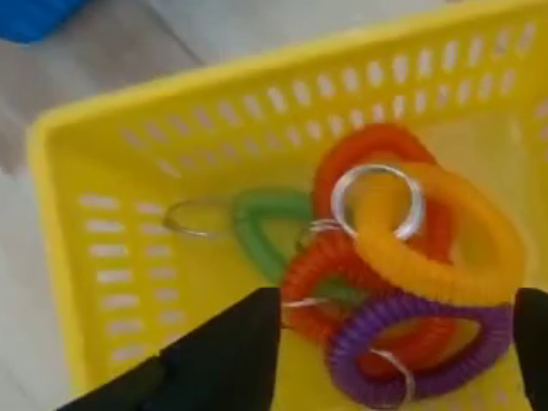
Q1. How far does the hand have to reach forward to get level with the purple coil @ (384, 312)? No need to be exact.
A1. 0.04 m

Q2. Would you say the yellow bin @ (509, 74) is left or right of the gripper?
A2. right

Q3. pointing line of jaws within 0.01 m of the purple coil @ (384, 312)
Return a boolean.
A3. false

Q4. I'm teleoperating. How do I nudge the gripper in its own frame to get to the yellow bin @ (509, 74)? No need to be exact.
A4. right: 0.04 m, up: 0.04 m, forward: 0.08 m

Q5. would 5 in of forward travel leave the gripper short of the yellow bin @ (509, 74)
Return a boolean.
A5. false

